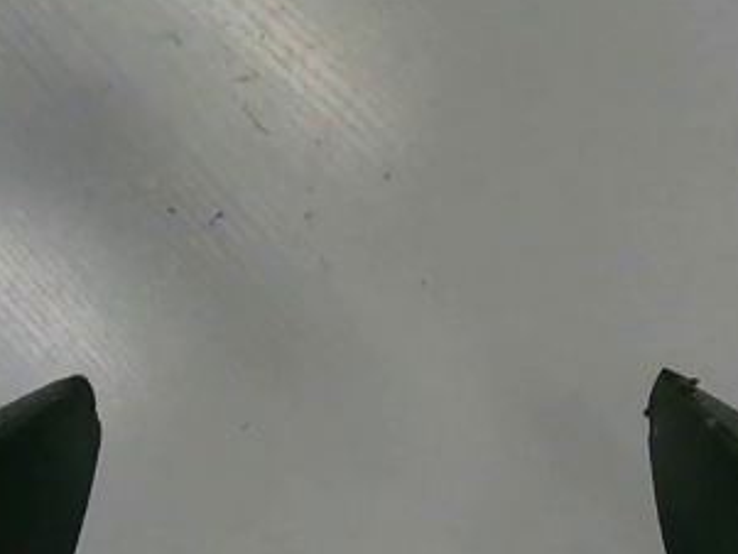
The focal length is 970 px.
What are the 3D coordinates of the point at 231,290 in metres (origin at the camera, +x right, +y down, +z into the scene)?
(-0.049, 0.005, 0.346)

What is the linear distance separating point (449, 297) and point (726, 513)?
232 mm

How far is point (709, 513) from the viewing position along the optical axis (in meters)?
0.12

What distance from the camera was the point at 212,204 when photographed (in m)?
0.35

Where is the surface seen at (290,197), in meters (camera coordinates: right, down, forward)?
(-0.028, -0.028, 0.347)

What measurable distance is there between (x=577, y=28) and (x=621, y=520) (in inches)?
6.93

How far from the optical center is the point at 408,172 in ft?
1.13

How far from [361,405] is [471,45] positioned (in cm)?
13.5

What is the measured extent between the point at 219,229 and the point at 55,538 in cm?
22.0

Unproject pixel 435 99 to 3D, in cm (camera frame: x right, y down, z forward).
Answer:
(2.4, -6.4, 34.7)

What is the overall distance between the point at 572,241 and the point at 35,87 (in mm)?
202

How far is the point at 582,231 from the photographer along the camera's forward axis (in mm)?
341

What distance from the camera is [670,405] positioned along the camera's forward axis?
13.6 cm

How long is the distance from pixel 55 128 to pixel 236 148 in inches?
2.62

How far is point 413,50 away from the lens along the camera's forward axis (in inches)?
13.72

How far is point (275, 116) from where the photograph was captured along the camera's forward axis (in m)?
0.35

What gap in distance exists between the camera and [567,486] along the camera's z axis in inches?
13.20

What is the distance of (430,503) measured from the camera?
1.106ft
